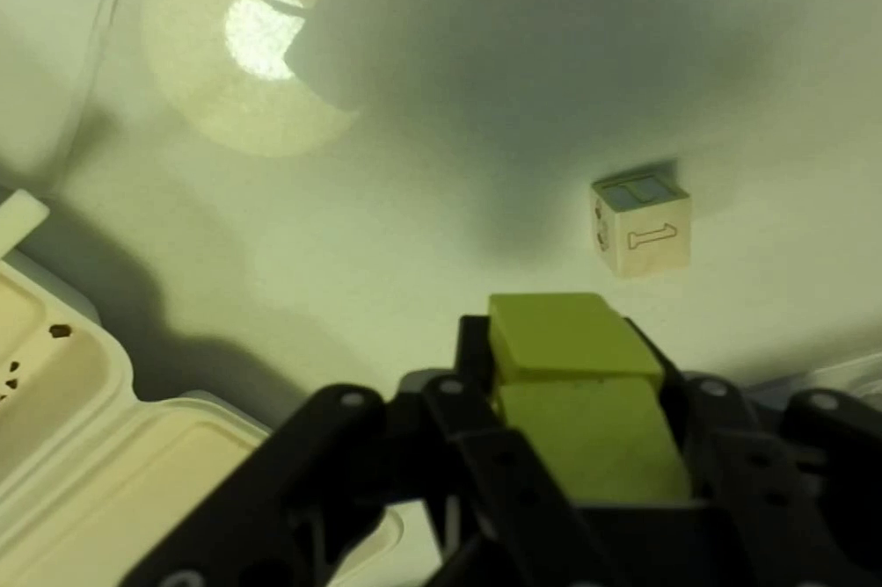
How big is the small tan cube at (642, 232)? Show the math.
Physical size: about 4.2 cm
Endpoints: (640, 174), (645, 274)
Size in pixels = sqrt((645 - 640)^2 + (274 - 174)^2) = 100 px
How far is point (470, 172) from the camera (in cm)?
25.8
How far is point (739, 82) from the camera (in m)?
0.25
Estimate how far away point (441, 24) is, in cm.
22.7
